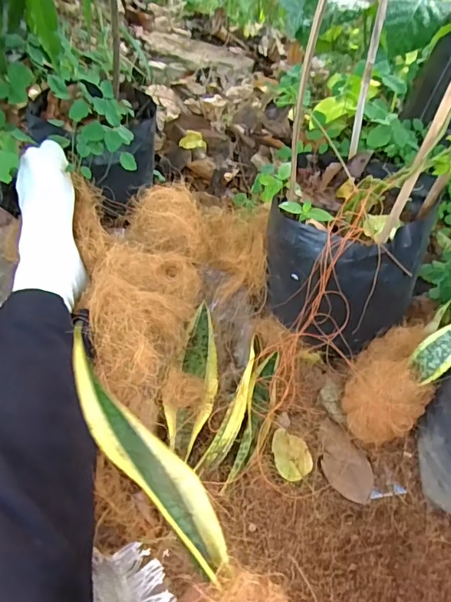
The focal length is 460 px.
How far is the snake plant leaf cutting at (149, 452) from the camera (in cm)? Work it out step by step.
Opposite edges: (73, 354), (227, 563)
Real size ~ 22.3 cm
Apparent size = sqrt((227 - 73)**2 + (563 - 354)**2) = 260 px
Depth = focal length * real size / apparent size = 460 * 22.3 / 260 = 39.5 cm
